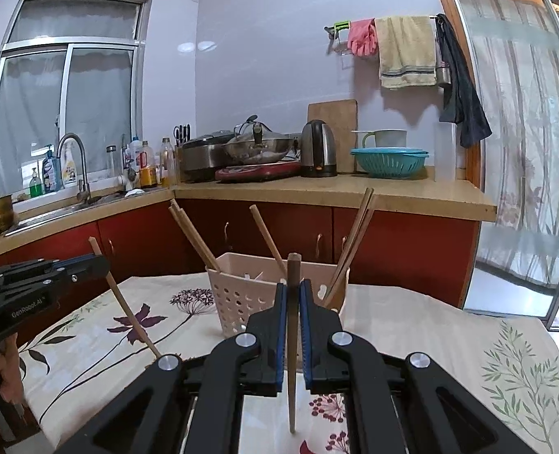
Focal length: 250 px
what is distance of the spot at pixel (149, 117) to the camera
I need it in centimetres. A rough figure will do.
136
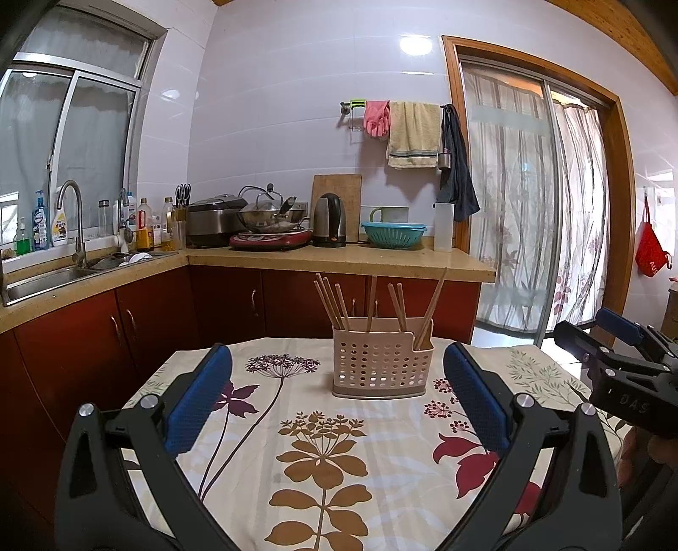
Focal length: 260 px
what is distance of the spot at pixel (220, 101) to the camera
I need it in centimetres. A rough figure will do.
134
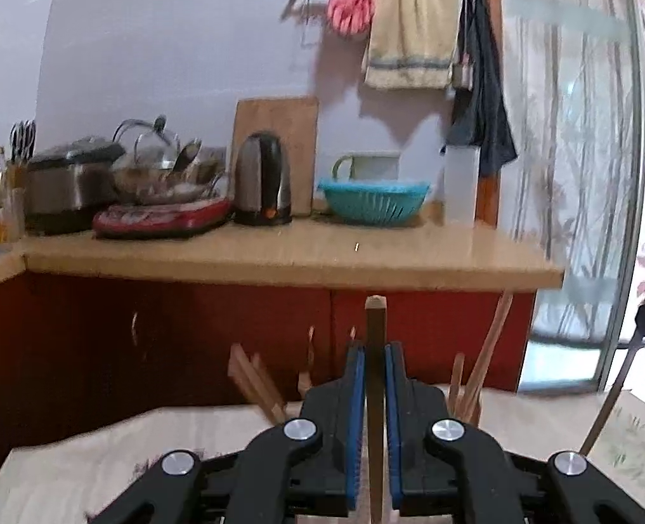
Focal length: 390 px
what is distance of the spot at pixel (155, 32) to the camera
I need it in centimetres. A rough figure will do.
109
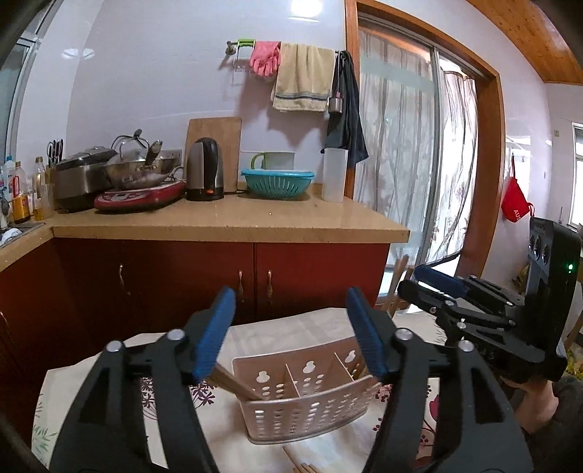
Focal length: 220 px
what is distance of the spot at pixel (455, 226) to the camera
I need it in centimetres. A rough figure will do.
152
